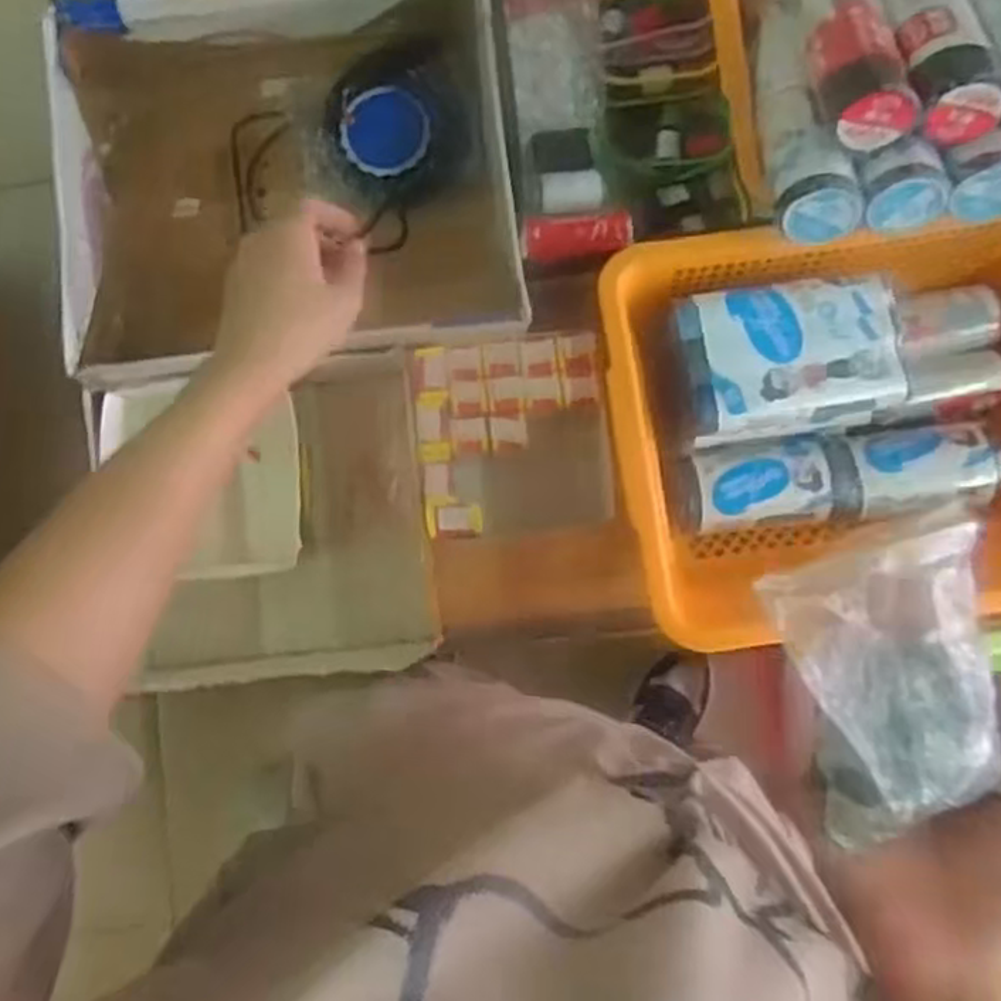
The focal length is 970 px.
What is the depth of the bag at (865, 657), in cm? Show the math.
Edge pixels: (861, 531), (945, 813)
Real size ~ 12.4 cm
Apparent size = sqrt((945 - 861)**2 + (813 - 531)**2) = 294 px
Depth = focal length * real size / apparent size = 970 * 12.4 / 294 = 40.9 cm
